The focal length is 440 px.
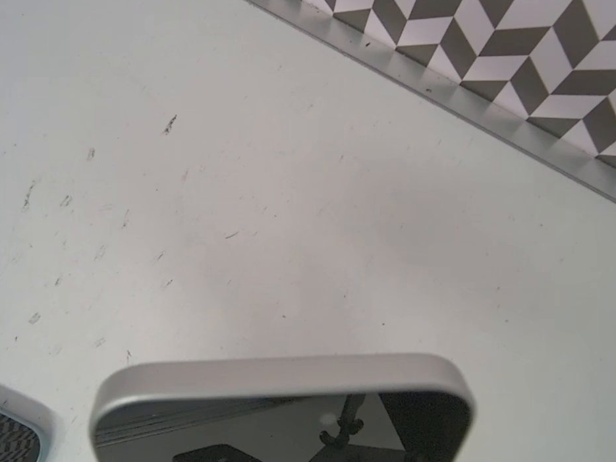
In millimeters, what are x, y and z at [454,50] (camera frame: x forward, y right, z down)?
(332, 94, -108)

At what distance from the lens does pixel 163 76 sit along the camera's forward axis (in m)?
0.296

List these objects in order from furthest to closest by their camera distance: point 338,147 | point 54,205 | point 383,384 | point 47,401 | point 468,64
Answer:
point 468,64
point 338,147
point 54,205
point 47,401
point 383,384

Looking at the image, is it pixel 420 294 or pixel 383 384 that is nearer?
pixel 383 384

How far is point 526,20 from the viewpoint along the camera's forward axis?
0.297 meters

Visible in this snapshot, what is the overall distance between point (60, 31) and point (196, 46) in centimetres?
9.1

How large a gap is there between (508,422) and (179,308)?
191 millimetres

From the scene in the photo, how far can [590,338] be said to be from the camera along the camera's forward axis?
278 mm

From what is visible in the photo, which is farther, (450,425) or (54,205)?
(54,205)

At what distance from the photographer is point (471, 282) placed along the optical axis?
0.913ft

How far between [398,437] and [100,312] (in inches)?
7.92

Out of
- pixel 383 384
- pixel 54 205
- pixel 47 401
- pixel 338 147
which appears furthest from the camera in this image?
pixel 338 147

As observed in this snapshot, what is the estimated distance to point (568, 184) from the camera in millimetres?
312

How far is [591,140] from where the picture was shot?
0.334 meters

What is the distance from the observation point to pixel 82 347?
8.86 inches

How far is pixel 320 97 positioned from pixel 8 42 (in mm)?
209

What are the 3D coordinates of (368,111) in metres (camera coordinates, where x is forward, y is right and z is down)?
(0.310, 0.038, -0.069)

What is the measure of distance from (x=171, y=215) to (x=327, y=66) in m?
0.142

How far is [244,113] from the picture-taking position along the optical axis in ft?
0.970

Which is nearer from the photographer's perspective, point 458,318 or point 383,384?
point 383,384

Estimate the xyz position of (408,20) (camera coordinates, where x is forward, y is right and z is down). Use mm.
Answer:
(330, 64, -127)

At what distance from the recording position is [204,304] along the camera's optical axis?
0.246 meters

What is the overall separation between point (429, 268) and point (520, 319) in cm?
5.7
